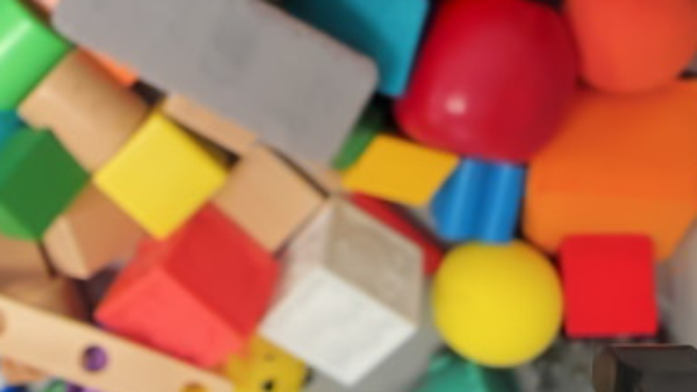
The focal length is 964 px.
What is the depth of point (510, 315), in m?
0.430
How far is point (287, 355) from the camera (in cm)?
45.9
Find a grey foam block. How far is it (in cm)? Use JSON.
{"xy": [214, 40], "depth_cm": 37.3}
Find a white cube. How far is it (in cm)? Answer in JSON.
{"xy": [344, 291], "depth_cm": 41.5}
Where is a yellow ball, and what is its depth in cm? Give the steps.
Location: (497, 304)
Edge pixels: (430, 304), (562, 304)
Size in the image = 562 - 430 = 132 px
True size ≈ 5.9 cm
Depth = focal length · true size / size in the image = 964 · 5.9 / 132 = 43.1 cm
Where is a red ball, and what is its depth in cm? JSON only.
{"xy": [488, 75], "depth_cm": 38.3}
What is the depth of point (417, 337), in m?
0.490
